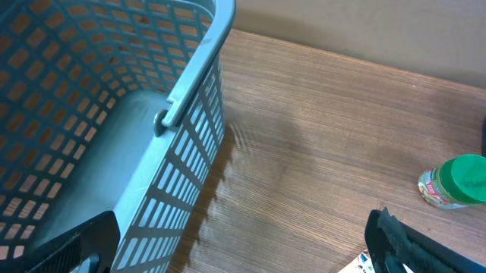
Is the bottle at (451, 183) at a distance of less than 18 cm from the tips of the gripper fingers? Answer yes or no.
No
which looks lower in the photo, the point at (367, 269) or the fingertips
The point at (367, 269)
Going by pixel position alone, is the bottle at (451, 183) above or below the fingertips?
Above
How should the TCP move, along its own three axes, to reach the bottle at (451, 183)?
Right 28.5 cm, down 13.1 cm, forward 20.2 cm
